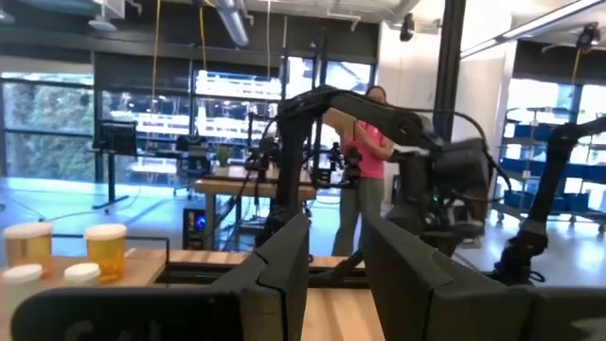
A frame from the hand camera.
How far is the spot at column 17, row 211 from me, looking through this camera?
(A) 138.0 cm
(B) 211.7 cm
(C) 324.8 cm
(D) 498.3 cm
(C) 324.8 cm

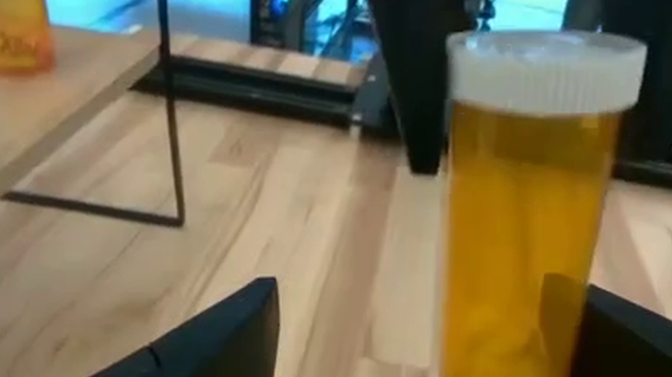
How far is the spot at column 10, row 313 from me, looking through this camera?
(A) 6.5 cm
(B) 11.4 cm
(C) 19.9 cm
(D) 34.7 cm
(D) 34.7 cm

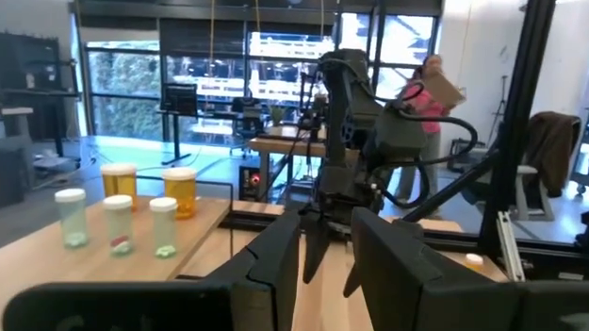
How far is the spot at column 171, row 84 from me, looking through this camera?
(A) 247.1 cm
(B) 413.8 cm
(B) 413.8 cm

